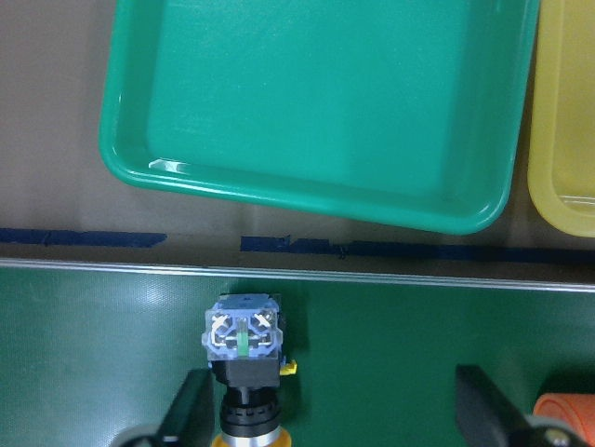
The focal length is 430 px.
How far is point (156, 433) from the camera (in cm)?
11.1
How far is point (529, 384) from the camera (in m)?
0.22
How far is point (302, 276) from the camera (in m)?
0.22
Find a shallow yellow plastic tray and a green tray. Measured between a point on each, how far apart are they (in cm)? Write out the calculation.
Shallow yellow plastic tray: at (562, 128), depth: about 28.0 cm
Green tray: at (366, 111), depth: about 28.1 cm
Offset across the image: about 12.8 cm
Depth offset = 28.1 - 28.0 = 0.1 cm
Total distance = sqrt(offset across the image^2 + depth offset^2) = sqrt(12.8^2 + 0.1^2) = 12.8 cm
